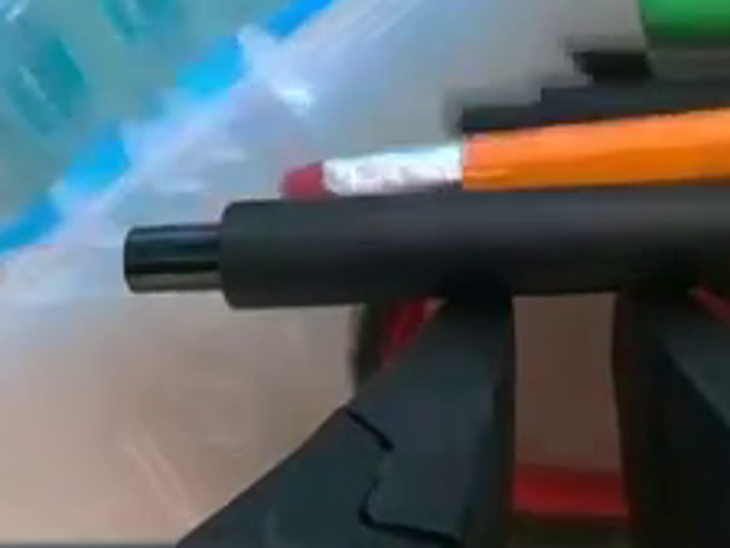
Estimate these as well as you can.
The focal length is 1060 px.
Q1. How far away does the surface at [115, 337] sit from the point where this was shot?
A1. The estimated depth of the surface at [115, 337] from the camera is 144 millimetres.

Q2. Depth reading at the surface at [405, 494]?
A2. The depth at the surface at [405, 494] is 65 millimetres.

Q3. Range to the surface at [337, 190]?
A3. The z-distance from the camera to the surface at [337, 190] is 104 millimetres.

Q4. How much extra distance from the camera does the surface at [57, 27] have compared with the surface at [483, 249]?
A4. Relative to the surface at [483, 249], the surface at [57, 27] is further back by 48 millimetres.

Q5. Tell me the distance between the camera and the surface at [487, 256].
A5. The distance from the camera to the surface at [487, 256] is 95 millimetres.

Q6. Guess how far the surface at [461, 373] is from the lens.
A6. From where the picture was taken, the surface at [461, 373] is about 81 millimetres away.

